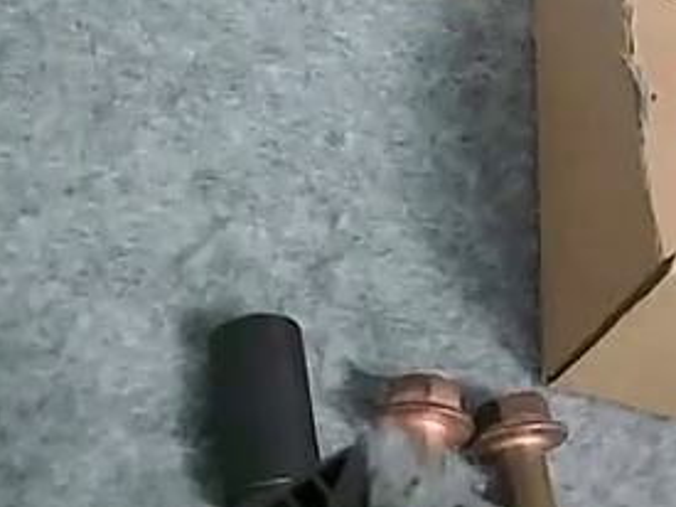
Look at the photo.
[request] Is pixel (163, 299) set back farther from the camera than pixel (475, 235)?
a: Yes b: No
[reply] b
[request] For this image, is the camera closer to pixel (6, 468) or not, when compared with pixel (460, 205)?
a: Yes b: No
[reply] a
[request] From where this photo was taken, how far away is pixel (328, 390)?
a: 11cm b: 86cm c: 22cm d: 43cm
[reply] c
